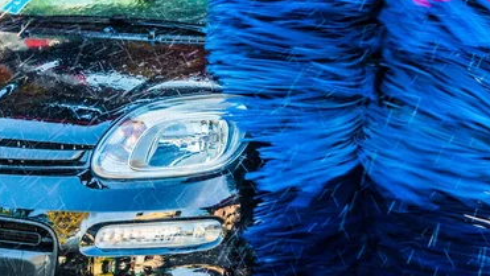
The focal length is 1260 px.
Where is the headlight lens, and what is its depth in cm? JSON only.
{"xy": [169, 140], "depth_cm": 332.2}
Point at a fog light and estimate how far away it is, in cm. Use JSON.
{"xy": [160, 235], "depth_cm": 330.6}
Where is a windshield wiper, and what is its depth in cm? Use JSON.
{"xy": [118, 23], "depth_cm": 349.0}
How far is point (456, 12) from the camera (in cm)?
316.5
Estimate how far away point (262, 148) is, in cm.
328.8
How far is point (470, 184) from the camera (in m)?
3.20
